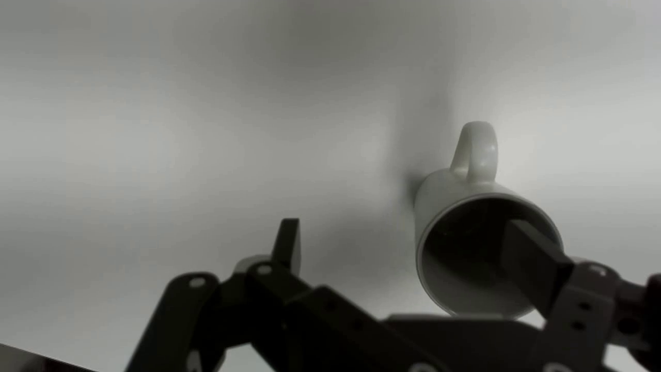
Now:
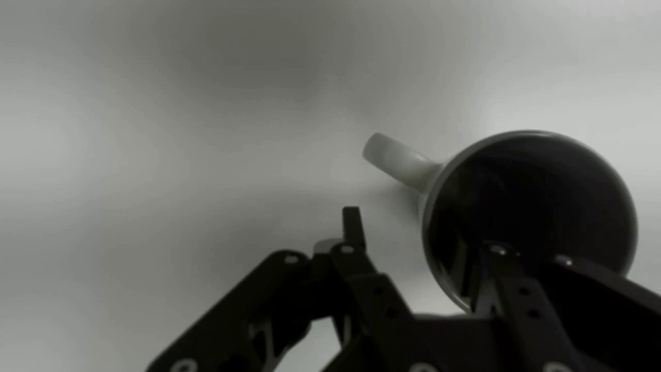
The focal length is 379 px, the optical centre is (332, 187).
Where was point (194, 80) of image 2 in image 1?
[256, 69]
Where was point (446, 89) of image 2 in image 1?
[461, 73]
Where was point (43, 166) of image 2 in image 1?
[153, 133]
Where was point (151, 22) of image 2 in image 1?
[225, 24]
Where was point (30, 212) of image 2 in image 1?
[145, 166]
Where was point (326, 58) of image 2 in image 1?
[359, 49]
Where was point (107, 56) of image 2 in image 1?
[194, 51]
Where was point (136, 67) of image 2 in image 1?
[214, 59]
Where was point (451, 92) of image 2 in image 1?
[465, 76]
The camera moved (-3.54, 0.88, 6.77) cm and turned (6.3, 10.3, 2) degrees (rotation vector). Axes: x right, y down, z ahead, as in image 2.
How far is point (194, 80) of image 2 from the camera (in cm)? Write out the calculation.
Match in image 1: (256, 69)
Lens distortion: small
Corrected for the turn = (256, 69) rotated by (-6.3, -10.3, -2) degrees = (181, 112)
Disparity in y = 112 - 80 = 32 px
Pixels from centre = 112 - 187 = -75 px
Depth = (focal length * move down - pixels from centre * move ahead) / disparity = (379 * 0.88 - (-75) * 6.77) / 32 = (333.52 - (-507.75)) / 32 = 841.27 / 32 = 26.3 cm
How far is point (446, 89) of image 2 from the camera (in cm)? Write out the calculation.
Match in image 1: (461, 73)
Lens distortion: small
Corrected for the turn = (461, 73) rotated by (-6.3, -10.3, -2) degrees = (383, 118)
Disparity in x = 383 - 446 = -63 px
Pixels from centre = 383 - 332 = 51 px
Depth = (focal length * move right - pixels from centre * move ahead) / disparity = (379 * (-3.54) - 51 * 6.77) / (-63) = (-1341.66 - 345.27) / (-63) = -1686.93 / (-63) = 26.8 cm
